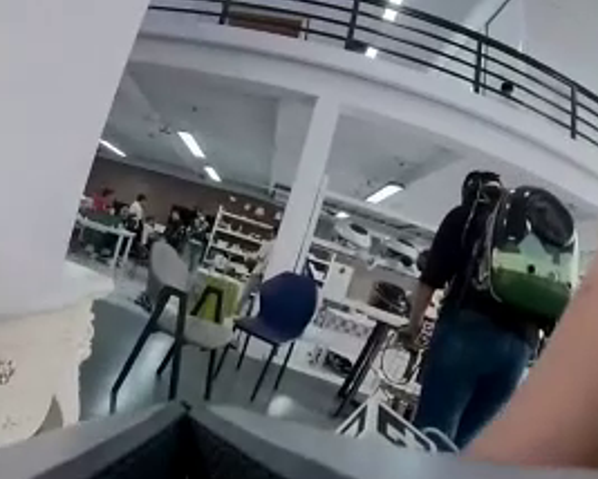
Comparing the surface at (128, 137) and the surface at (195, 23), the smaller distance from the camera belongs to the surface at (195, 23).
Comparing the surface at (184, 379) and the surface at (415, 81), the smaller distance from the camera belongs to the surface at (184, 379).
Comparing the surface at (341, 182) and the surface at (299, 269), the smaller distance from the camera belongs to the surface at (299, 269).
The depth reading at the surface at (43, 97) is 0.67 meters.
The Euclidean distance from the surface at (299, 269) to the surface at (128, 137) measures 3.58 meters.
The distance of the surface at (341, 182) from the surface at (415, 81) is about 2.10 meters.
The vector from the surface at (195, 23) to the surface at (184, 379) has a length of 3.01 meters.
